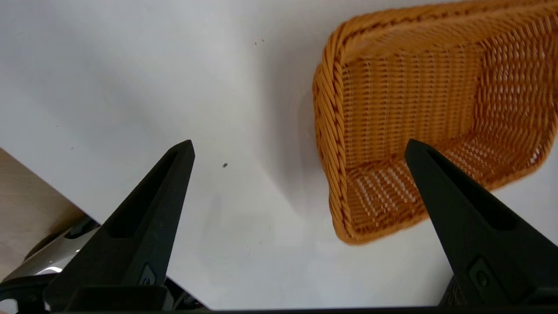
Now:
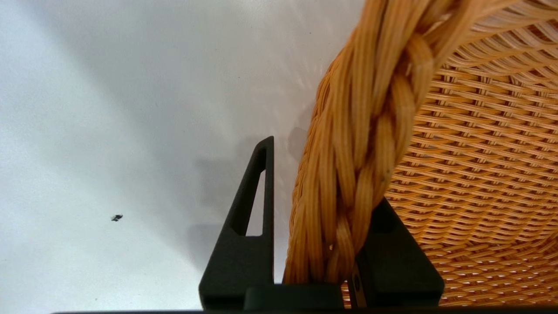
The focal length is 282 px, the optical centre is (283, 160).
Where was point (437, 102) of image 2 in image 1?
[368, 92]
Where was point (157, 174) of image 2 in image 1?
[245, 139]
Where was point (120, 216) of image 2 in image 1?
[226, 164]
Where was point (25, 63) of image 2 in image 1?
[201, 90]
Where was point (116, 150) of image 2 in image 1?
[229, 127]
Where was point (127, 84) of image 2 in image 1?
[237, 96]
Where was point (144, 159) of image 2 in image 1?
[240, 131]
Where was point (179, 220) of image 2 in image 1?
[253, 166]
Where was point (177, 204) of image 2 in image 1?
[253, 156]
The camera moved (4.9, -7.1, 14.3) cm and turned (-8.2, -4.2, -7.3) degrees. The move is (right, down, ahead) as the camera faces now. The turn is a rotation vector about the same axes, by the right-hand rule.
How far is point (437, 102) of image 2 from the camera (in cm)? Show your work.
Same point in image 1: (368, 92)
Lens distortion: small
Without the rotation = (368, 92) rotated by (8.2, 4.2, 7.3) degrees = (407, 59)
Parallax in y = 59 − 102 = -43 px
Pixels from centre = 59 − 160 = -101 px
Depth = (focal length × move down − pixels from centre × move ahead) / parallax = (282 × (-7.1) − (-101) × 14.3) / (-43) = (-2002.2 − (-1444.3)) / (-43) = -557.9 / (-43) = 13.0 cm
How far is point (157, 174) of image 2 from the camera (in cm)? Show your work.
Same point in image 1: (245, 139)
Lens distortion: small
Without the rotation = (245, 139) rotated by (8.2, 4.2, 7.3) degrees = (271, 95)
Parallax in x = 271 − 157 = 114 px
Pixels from centre = 271 − 283 = -12 px
Depth = (focal length × move right − pixels from centre × move ahead) / parallax = (282 × 4.9 − (-12) × 14.3) / 114 = (1381.8 − (-171.6)) / 114 = 1553.4 / 114 = 13.6 cm
